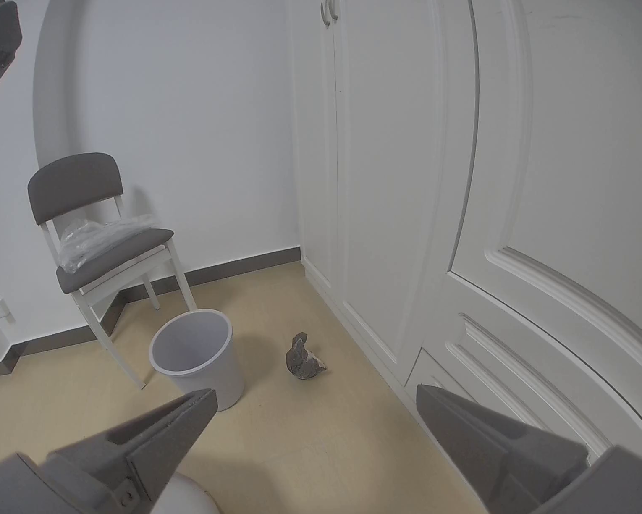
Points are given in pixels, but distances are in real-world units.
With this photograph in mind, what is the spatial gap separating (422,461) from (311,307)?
0.711m

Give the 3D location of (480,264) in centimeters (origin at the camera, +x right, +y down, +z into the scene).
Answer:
(23.3, 0.5, 27.5)

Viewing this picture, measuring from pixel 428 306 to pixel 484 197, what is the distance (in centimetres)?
22.3

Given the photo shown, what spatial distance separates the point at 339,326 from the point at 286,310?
0.251 m

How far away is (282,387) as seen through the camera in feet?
1.933

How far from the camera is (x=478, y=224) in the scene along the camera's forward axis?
271mm

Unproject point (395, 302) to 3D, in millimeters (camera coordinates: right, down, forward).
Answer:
(176, 103, 488)

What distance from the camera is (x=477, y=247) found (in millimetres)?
278

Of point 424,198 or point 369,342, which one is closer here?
point 424,198

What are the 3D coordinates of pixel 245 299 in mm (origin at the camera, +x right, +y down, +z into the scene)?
(-372, 203, 1014)

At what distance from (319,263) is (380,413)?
600mm

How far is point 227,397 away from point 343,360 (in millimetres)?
391

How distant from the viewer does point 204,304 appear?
0.974 meters

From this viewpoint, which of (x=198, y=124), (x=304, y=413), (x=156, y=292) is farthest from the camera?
(x=156, y=292)

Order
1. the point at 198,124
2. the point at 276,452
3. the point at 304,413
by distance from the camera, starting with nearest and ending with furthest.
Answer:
1. the point at 276,452
2. the point at 304,413
3. the point at 198,124

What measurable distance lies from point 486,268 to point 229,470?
0.692 metres

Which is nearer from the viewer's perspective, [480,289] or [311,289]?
[480,289]

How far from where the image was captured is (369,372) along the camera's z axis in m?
0.637

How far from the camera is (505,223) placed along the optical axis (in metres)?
0.232

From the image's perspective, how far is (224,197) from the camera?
104.3cm

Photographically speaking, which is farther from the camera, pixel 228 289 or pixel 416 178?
pixel 228 289

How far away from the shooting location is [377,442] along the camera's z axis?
0.428 m

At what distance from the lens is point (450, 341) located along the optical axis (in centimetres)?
33.5
